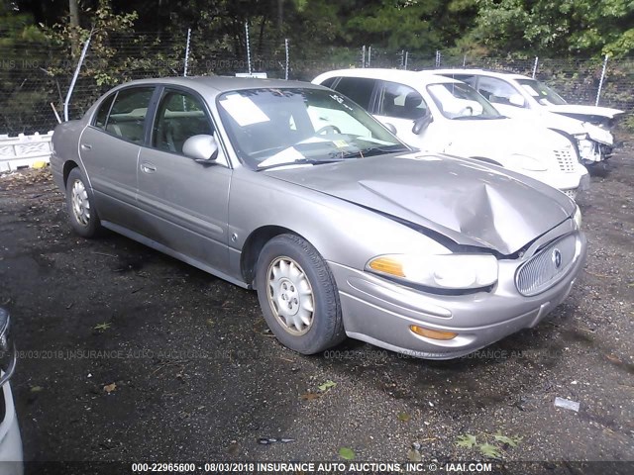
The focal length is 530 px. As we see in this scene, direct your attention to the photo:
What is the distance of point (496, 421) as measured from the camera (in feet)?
8.96

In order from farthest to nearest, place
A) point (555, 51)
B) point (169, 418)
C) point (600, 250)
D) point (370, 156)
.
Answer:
1. point (555, 51)
2. point (600, 250)
3. point (370, 156)
4. point (169, 418)

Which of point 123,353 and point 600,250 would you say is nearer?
point 123,353

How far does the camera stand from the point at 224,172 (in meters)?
3.59

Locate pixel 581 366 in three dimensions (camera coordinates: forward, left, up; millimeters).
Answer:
(3240, -1624, -795)

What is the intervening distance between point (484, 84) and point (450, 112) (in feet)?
14.1

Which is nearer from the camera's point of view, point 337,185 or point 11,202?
point 337,185

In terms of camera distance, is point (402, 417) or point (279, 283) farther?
point (279, 283)

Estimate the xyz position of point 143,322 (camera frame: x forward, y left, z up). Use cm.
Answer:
(372, 123, -60)

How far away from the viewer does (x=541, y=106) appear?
1001cm

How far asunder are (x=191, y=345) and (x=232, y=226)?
82cm

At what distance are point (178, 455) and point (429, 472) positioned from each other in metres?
1.17

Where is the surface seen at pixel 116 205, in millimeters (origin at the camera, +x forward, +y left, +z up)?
(4621, 1760, 282)

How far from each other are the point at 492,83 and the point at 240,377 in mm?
9156

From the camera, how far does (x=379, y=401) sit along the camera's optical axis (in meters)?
2.88

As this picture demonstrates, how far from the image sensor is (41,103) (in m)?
10.2

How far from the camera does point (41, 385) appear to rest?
299cm

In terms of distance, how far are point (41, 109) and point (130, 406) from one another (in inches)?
363

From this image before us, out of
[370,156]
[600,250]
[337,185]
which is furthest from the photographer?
[600,250]

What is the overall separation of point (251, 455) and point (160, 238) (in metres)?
2.24

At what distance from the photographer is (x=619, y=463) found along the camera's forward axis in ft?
8.06

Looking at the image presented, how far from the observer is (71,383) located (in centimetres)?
302

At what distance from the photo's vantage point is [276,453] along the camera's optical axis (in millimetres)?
2492
